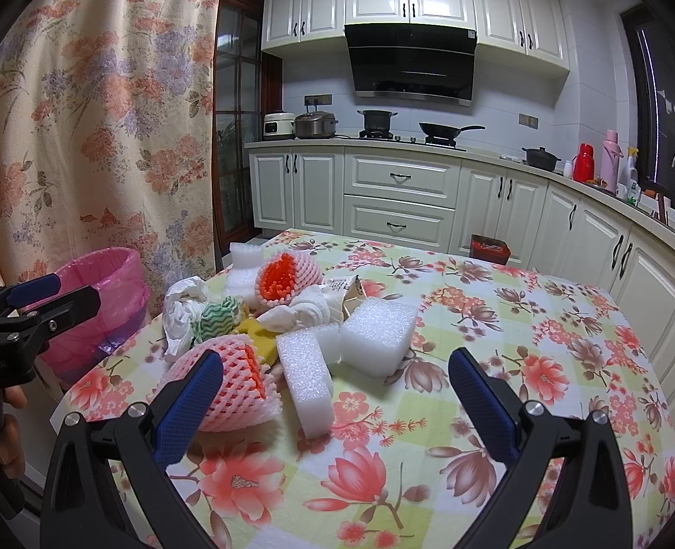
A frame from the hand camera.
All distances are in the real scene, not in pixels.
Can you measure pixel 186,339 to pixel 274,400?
About 11.6 centimetres.
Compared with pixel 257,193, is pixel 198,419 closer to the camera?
Yes.
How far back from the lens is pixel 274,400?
About 21.2 centimetres.
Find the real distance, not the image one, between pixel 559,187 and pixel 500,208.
About 42.7 centimetres.
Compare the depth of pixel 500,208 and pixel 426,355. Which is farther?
Pixel 500,208.
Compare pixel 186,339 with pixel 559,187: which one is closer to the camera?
Pixel 186,339.
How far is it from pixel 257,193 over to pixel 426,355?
About 199.9 centimetres.
